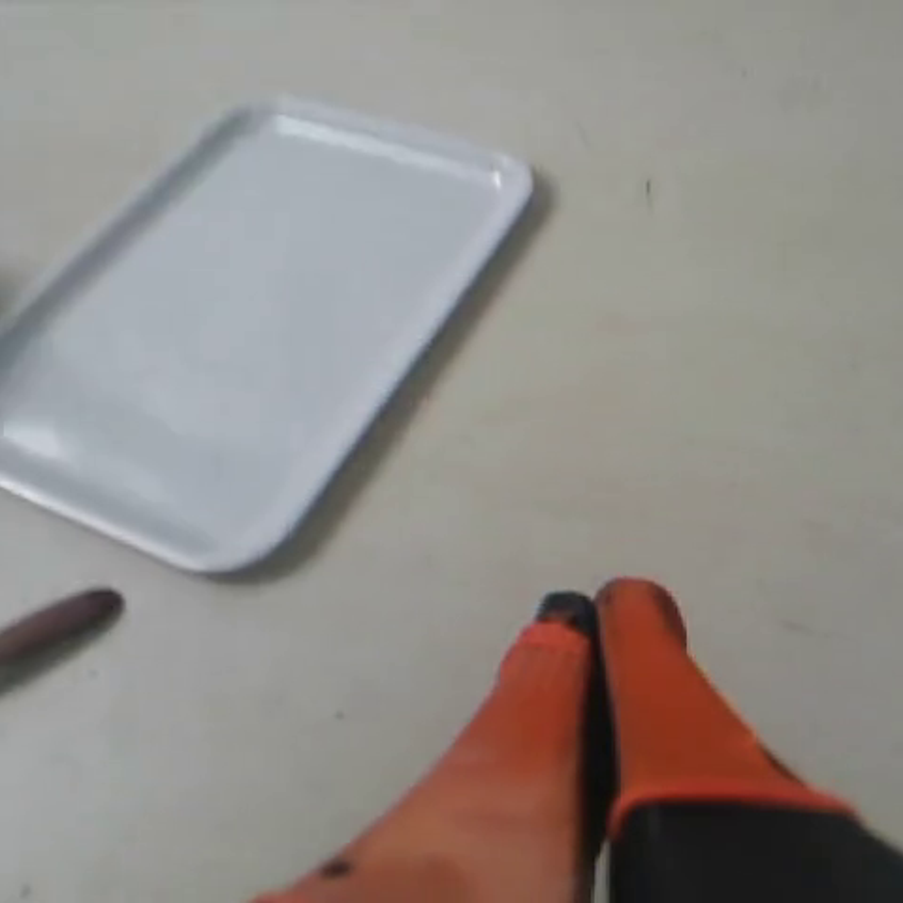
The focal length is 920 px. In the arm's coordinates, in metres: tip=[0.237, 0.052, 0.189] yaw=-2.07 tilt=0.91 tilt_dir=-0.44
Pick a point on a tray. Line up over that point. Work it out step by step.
Tray: at (187, 380)
Where the gripper would land: (620, 858)
Error right in the picture: about -0.190 m
Error up in the picture: about 0.192 m
Picture right, in the arm's axes = (cos(yaw), sin(yaw)) = (cos(-2.07), sin(-2.07)) = (-0.479, -0.878)
Picture up, in the arm's axes = (-sin(yaw), cos(yaw)) = (0.878, -0.479)
Move = error right * picture right + error up * picture up = -0.190 * (-0.479, -0.878) + 0.192 * (0.878, -0.479) = (0.260, 0.075) m
Goal = tip + move = (0.237, 0.052) + (0.260, 0.075) = (0.497, 0.127) m
Length of the move = sqrt(0.260^2 + 0.075^2) = 0.271 m
Already lined up (within 0.02 m)? 0.271 >= 0.02, so no
